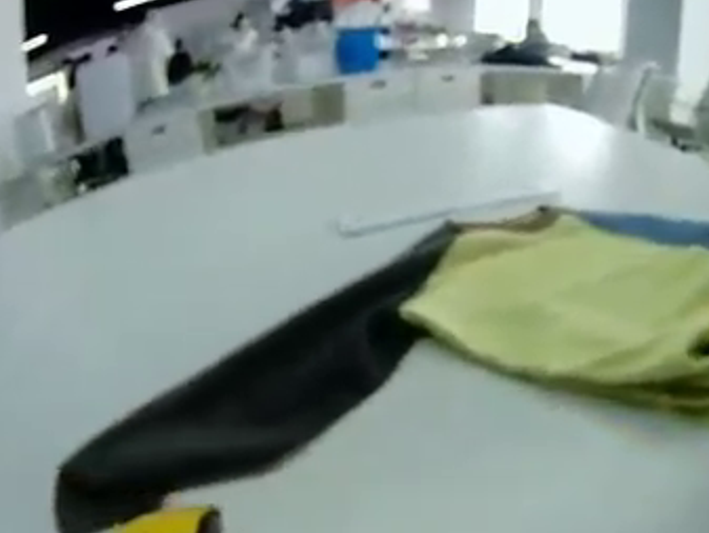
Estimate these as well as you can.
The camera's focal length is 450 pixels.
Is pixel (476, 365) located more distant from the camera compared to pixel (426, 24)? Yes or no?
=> no
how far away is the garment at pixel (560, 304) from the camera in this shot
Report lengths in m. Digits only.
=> 0.320
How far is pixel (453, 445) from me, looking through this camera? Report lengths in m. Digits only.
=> 0.232
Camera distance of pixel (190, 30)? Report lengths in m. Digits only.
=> 5.075
